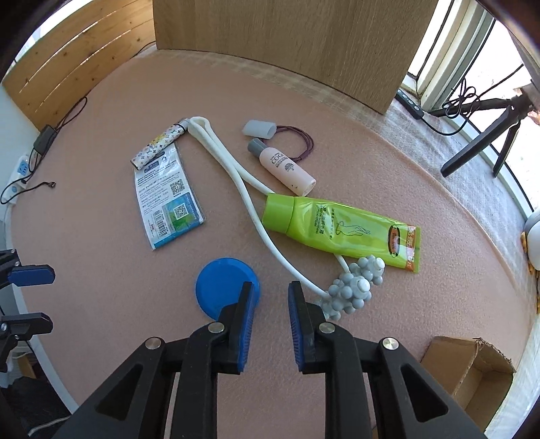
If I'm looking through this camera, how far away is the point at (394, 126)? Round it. I'd say 22 cm.
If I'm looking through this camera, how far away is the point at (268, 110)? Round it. I'd say 22 cm.
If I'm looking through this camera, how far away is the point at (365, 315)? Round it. I'd say 15 cm.
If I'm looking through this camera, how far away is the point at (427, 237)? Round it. I'd say 17 cm.
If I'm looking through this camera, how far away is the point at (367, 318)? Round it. I'd say 15 cm.
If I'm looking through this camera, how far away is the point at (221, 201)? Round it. I'd say 18 cm.
